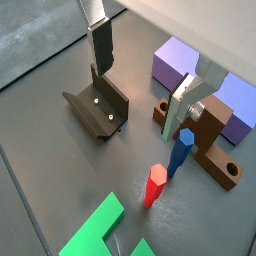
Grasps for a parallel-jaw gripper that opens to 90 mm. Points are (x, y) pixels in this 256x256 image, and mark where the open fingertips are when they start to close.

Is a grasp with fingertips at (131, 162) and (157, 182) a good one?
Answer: No

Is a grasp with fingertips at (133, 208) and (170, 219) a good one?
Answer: No

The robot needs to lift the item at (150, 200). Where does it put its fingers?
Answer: [[141, 175], [169, 195]]

